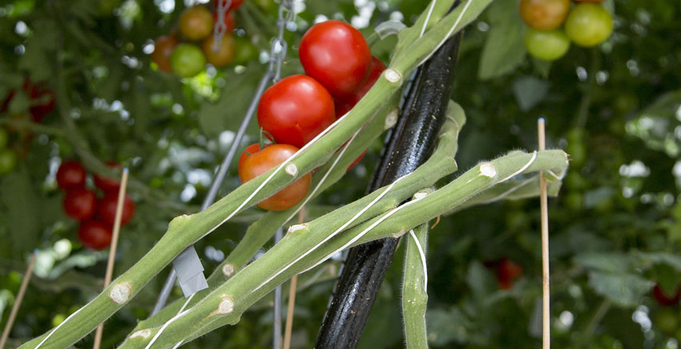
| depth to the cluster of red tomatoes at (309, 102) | 31.6 in |
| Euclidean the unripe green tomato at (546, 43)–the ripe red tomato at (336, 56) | 17.3 in |
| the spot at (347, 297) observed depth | 27.7 in |
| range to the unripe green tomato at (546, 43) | 46.1 in |
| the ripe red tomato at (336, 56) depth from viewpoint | 32.4 in |
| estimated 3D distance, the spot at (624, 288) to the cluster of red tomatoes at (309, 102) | 25.1 in |
